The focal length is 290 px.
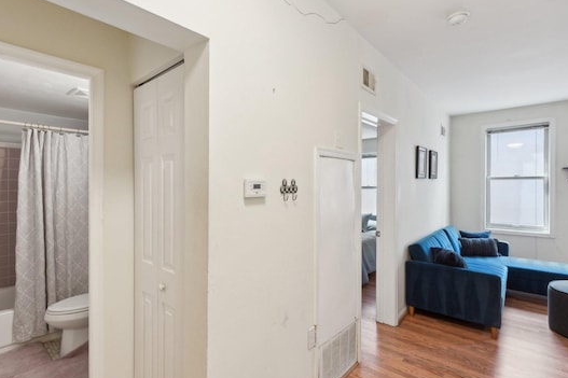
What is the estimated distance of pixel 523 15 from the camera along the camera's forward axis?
2.10m

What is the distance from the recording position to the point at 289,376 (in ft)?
5.32

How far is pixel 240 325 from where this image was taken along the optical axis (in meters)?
1.35

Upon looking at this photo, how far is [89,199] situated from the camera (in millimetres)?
1624

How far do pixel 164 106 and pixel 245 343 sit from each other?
50.8 inches

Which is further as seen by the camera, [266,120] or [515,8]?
[515,8]

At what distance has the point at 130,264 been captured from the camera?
1.76 m

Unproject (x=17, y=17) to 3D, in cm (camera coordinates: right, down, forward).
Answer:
(-127, -81, 134)

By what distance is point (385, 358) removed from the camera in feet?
8.04

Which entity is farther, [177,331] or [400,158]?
[400,158]

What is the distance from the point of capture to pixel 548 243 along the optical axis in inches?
171

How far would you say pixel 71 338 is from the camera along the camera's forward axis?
7.81 ft

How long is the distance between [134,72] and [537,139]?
536 centimetres

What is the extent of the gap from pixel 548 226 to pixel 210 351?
17.0 ft

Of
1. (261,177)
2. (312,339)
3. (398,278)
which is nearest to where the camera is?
(261,177)

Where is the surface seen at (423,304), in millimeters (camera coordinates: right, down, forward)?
(1475, 1230, 3171)

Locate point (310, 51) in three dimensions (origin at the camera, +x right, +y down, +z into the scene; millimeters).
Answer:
(159, -837, 1791)

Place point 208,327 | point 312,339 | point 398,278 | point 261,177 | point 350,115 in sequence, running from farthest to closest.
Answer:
point 398,278 > point 350,115 > point 312,339 > point 261,177 > point 208,327

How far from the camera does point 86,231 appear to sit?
313cm

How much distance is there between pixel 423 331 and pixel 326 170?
2.13 m

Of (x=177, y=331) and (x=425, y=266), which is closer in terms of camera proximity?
(x=177, y=331)

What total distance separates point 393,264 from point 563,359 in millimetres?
1427

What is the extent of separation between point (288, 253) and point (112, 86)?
1.43 meters
